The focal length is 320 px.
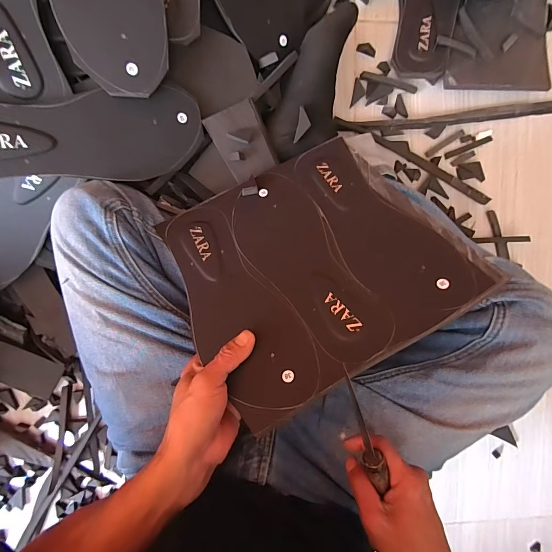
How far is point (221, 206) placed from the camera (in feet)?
1.267

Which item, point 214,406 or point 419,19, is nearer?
point 214,406

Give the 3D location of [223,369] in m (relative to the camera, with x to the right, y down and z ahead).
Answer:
(-0.046, 0.082, 0.283)

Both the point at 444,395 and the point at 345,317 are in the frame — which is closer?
the point at 345,317

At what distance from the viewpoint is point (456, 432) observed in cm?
36.3

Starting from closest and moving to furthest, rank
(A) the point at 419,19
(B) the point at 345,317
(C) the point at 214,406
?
(C) the point at 214,406, (B) the point at 345,317, (A) the point at 419,19

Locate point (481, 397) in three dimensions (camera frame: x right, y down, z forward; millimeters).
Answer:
(221, 131, 350)

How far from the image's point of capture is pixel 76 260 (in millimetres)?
342

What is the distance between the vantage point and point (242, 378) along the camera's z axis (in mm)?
292

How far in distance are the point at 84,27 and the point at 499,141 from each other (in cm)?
55.7

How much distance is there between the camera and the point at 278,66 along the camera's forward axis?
41.4cm

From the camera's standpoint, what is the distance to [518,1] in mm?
464

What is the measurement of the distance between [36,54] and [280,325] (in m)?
0.360

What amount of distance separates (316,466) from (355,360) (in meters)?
0.172

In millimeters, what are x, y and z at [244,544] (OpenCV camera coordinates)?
(-43, 366, 443)

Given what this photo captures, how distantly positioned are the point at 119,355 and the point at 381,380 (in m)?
0.303

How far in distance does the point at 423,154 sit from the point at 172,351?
447mm

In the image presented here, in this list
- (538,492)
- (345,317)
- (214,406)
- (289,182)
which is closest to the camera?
(214,406)

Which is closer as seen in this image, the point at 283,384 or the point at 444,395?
the point at 283,384

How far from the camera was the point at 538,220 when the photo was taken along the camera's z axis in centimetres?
50.9

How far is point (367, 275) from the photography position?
329 millimetres

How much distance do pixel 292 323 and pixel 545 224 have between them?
468mm

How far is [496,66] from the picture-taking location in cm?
46.2
